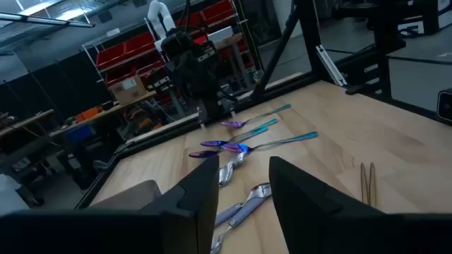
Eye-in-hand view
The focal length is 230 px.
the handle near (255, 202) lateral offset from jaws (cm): 3.2 to the right
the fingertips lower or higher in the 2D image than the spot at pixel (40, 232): higher
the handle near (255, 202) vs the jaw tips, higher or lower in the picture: lower
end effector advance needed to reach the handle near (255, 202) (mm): 198
